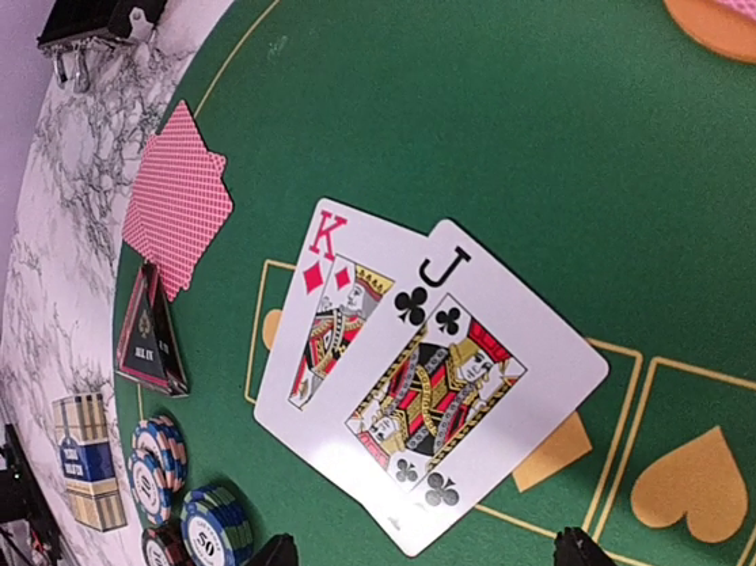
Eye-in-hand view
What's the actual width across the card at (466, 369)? 62 mm.
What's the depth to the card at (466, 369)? 130 mm.
